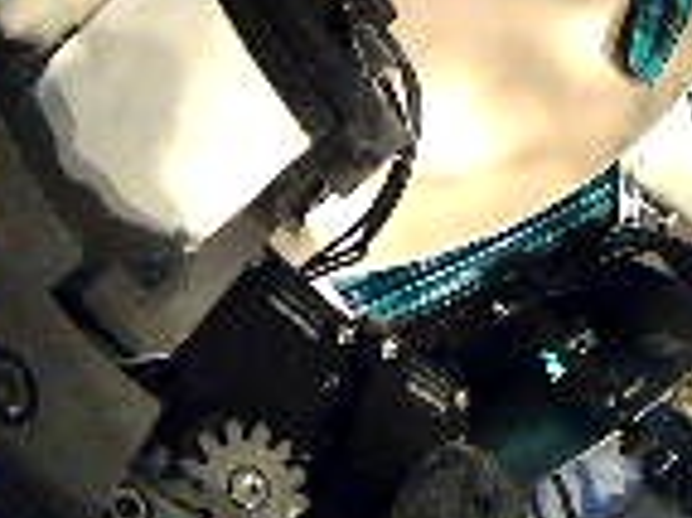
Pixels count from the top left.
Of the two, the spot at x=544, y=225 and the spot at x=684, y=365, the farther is the spot at x=544, y=225.
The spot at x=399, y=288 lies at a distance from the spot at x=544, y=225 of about 168 millimetres.
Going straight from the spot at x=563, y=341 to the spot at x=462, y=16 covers 301 millimetres.
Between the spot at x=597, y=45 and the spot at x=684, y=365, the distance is 310 millimetres.
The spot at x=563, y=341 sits 318 millimetres from the camera.
